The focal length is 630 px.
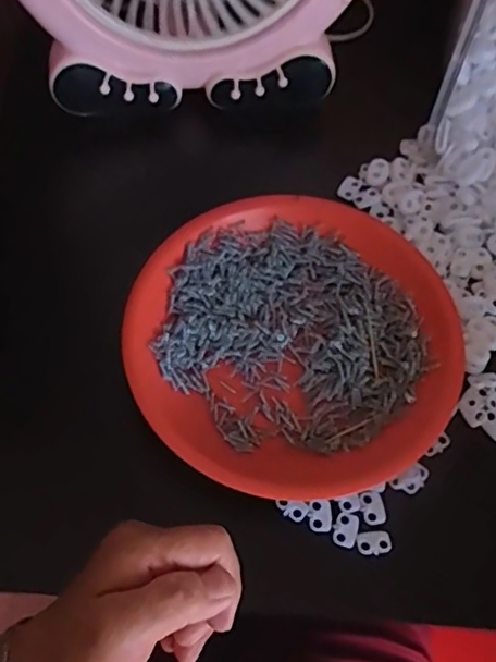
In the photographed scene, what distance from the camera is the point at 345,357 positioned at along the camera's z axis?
15.29 inches

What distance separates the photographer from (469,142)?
17.56 inches

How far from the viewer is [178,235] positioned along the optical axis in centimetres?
40.4

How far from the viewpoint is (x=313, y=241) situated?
424mm

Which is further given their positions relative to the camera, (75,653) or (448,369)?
(448,369)

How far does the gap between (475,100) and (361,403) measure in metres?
0.221

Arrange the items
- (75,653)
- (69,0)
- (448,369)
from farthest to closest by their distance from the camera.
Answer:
1. (69,0)
2. (448,369)
3. (75,653)

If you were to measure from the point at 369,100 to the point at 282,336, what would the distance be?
27.6 cm

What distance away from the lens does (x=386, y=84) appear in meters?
0.568

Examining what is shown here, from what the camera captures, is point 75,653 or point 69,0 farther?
point 69,0

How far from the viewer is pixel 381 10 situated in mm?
539

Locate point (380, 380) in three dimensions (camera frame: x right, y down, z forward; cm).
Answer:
(7.9, 3.2, 38.4)

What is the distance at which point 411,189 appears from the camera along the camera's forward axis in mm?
454

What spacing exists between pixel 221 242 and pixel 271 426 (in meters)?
0.124

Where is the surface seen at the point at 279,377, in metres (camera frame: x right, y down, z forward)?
(0.018, 0.031, 0.386)

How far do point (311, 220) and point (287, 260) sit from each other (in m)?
0.030

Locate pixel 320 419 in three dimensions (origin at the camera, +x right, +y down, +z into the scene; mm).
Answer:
(42, 55, 374)

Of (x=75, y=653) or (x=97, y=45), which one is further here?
(x=97, y=45)

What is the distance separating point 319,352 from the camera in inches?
15.44

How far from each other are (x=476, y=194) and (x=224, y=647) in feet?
1.195

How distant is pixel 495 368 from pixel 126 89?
0.311 m

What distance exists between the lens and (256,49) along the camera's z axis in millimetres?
459

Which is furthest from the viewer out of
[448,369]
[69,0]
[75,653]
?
[69,0]
